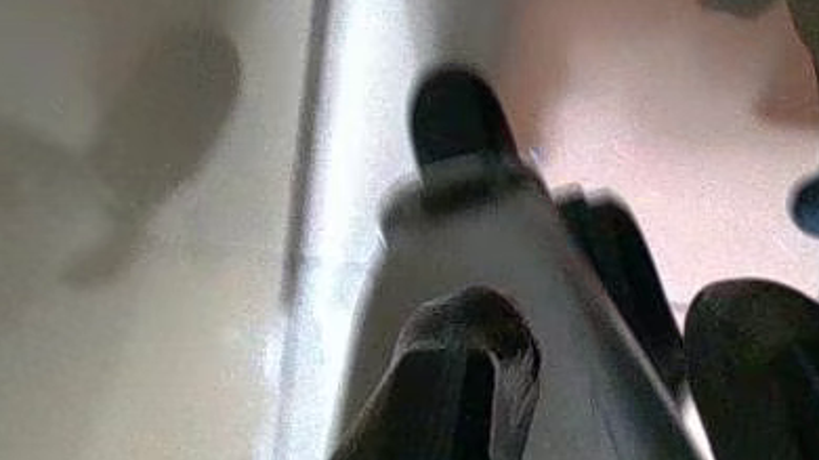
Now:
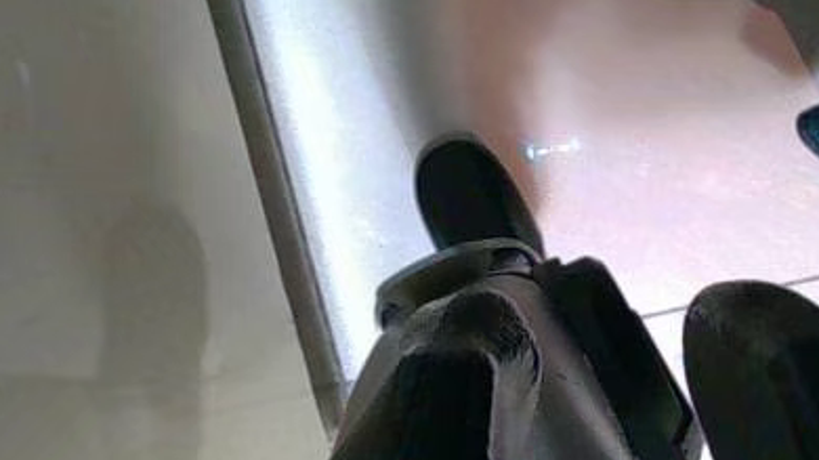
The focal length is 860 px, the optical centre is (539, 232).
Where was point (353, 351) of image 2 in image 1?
[319, 239]
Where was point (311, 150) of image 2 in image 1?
[349, 28]
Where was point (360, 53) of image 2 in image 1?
out of view
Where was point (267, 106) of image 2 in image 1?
out of view
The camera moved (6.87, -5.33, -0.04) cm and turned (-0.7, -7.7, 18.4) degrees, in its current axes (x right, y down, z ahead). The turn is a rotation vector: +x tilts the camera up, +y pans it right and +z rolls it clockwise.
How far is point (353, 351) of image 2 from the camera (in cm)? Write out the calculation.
Same point in image 1: (319, 239)
Lens distortion: small
With the camera's turn undone = (319, 239) rotated by (0.7, 7.7, -18.4) degrees = (448, 278)
Disparity in x = 448 − 353 = 95 px
Pixels from centre = 448 − 539 = -91 px
Depth = (focal length × move right − pixels from centre × move ahead) / disparity = (860 × 6.87 − (-91) × (-0.04)) / 95 = (5908.2 − 3.64) / 95 = 5904.56 / 95 = 62.2 cm
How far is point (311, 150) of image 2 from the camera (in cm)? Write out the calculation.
Same point in image 1: (349, 28)
Lens distortion: small
With the camera's turn undone = (349, 28) rotated by (0.7, 7.7, -18.4) degrees = (411, 73)
Disparity in x = 411 − 311 = 100 px
Pixels from centre = 411 − 539 = -128 px
Depth = (focal length × move right − pixels from centre × move ahead) / disparity = (860 × 6.87 − (-128) × (-0.04)) / 100 = (5908.2 − 5.12) / 100 = 5903.08 / 100 = 59.0 cm
